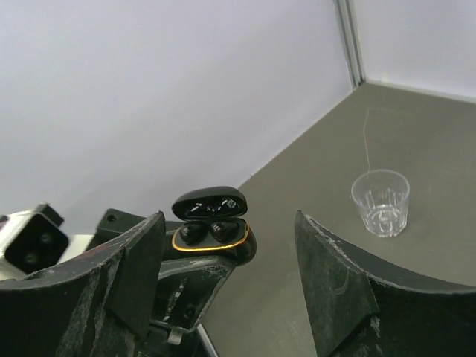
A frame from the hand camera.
If the hand keeps moving straight where it points, how far until the fingertips are level with the small black earbud at x=194, y=230?
=> 1.4 centimeters
Which way, and how far, should the hand shift sideways to be centered on the small black earbud at x=194, y=230?
=> 2.4 centimeters left
